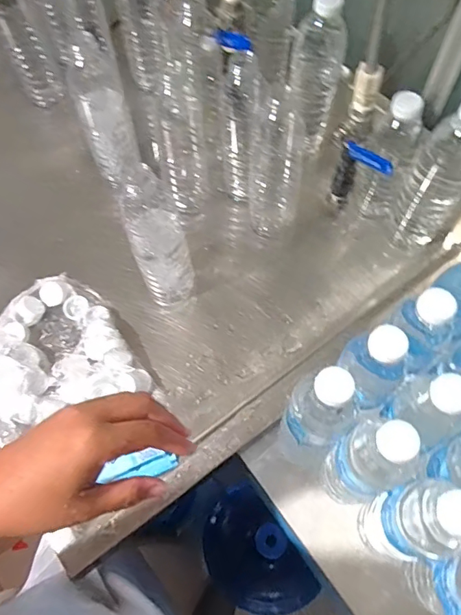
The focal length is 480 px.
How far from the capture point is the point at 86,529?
48.1 cm

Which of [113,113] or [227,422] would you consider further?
[113,113]

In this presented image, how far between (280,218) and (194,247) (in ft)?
0.48

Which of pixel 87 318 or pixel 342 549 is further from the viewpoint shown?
pixel 87 318

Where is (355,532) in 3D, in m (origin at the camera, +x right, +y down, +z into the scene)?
(0.136, 0.246, 0.518)

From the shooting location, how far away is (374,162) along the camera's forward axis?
0.50 m

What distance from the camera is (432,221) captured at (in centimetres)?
59.8

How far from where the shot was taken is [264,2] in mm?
618

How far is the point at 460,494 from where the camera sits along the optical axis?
13.72 inches

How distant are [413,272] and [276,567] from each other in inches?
25.77

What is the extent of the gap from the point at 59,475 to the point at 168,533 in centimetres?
94.3

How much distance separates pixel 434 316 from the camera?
1.388 ft

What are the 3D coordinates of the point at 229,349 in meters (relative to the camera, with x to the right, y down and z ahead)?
(-0.001, 0.052, 0.576)

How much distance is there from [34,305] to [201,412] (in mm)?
249

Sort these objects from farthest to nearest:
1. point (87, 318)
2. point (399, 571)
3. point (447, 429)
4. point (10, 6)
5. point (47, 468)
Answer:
point (10, 6) > point (87, 318) > point (399, 571) > point (447, 429) > point (47, 468)

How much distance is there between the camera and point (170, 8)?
1.984 ft

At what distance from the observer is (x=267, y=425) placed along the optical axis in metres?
0.53

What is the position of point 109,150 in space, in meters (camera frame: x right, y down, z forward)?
(-0.164, -0.214, 0.653)

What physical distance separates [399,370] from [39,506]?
0.31m

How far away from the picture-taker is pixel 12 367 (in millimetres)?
538

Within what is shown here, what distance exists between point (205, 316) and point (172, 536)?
762 mm

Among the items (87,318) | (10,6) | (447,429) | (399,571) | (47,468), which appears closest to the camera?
(47,468)
